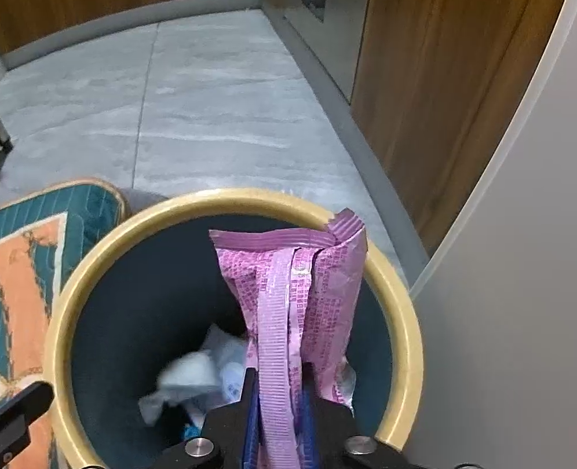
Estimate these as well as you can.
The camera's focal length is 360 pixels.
In this picture, how far from the camera is the pink wrapper at (x=294, y=302)? Reply in plain English.
In this image, the depth of the pink wrapper at (x=294, y=302) is roughly 10 cm.
Does pixel (x=420, y=417) fall at a range of less than 20 cm from the camera?
no
Work out how far pixel (x=405, y=102) is from the camera's viewpoint. Reply in plain English.
In camera coordinates, pixel (x=405, y=102) has a depth of 45 cm.
What's the distance to pixel (x=523, y=416) from the camera position? Reply in plain English.
The range from the camera to pixel (x=523, y=416) is 16 cm.
Farther one, pixel (x=22, y=436) or pixel (x=36, y=457)? Reply in plain English.
Comparing how far pixel (x=22, y=436) and pixel (x=36, y=457) are from the camera, the farther is pixel (x=36, y=457).
Say which is nearer to the lens: pixel (x=72, y=137) or pixel (x=298, y=322). Reply in plain English.
In the comparison between pixel (x=72, y=137) and pixel (x=298, y=322), the closer to the camera is pixel (x=298, y=322).
how far is pixel (x=298, y=322) from pixel (x=72, y=137) in real life
Reply in plain English.
A straight line from pixel (x=72, y=137) to pixel (x=298, y=322) would be 91 cm long.
Could you work out the distance between the pink wrapper at (x=294, y=302) and pixel (x=36, y=457)? Reply in plain English.
The 3D distance between the pink wrapper at (x=294, y=302) and pixel (x=36, y=457) comes to 24 cm.
